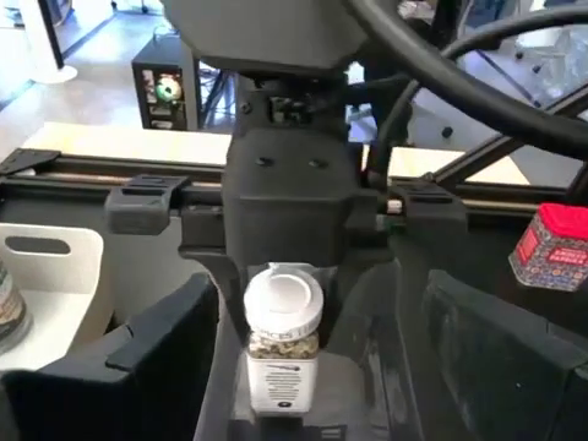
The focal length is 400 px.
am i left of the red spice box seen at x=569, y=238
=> Yes
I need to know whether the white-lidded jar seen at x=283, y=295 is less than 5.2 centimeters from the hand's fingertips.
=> No
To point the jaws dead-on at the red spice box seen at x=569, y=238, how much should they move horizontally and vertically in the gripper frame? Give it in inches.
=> Right: 10.3 inches, down: 3.3 inches.
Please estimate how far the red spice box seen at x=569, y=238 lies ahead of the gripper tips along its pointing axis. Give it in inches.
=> About 10.0 inches.
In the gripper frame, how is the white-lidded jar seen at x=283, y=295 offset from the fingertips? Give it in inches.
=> Left: 0.4 inches, down: 2.4 inches, forward: 4.1 inches.
